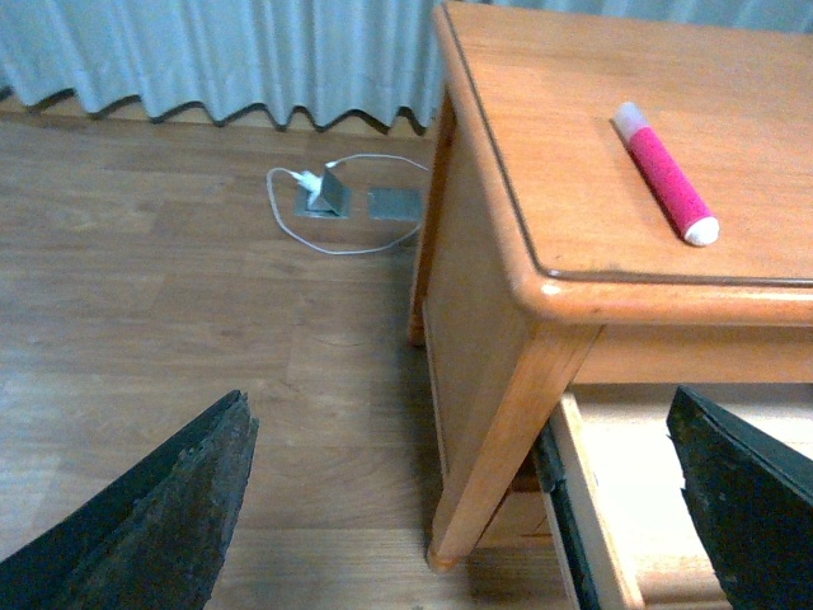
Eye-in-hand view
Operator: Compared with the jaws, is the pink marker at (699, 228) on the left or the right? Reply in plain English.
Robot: Right, I think.
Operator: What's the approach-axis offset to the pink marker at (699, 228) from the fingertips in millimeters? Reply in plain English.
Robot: 162 mm along the approach axis.
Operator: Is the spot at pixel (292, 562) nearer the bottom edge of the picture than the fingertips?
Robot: Yes.
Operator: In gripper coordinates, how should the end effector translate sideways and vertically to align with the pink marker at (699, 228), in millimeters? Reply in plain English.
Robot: It's 138 mm right and 23 mm down.
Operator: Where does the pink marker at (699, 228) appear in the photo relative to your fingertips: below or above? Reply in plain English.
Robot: In the photo, the pink marker at (699, 228) is above the fingertips.
